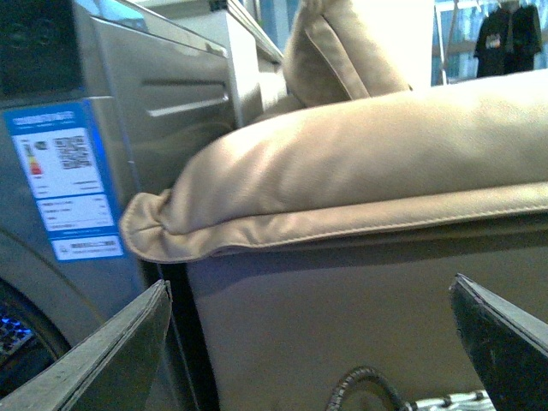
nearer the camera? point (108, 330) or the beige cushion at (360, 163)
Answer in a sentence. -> Point (108, 330) and the beige cushion at (360, 163) differ in depth, and the closer of them is point (108, 330).
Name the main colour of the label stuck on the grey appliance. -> Blue and white
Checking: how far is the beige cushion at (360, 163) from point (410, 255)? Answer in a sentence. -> The straight-line distance between the beige cushion at (360, 163) and point (410, 255) is 10 cm.
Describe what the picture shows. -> A gripper's two dark fingers face a padded beige item with stitched edges, beside a grey appliance with an energy label, with dark clothing hanging in the background.
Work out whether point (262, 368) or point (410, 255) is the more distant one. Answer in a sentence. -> Comparing point (262, 368) with point (410, 255), the object at greater depth is point (262, 368).
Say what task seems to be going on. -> Possibly handling the beige cushion
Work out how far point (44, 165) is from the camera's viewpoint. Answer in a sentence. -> From the viewpoint of this photo, point (44, 165) is 28 cm away.
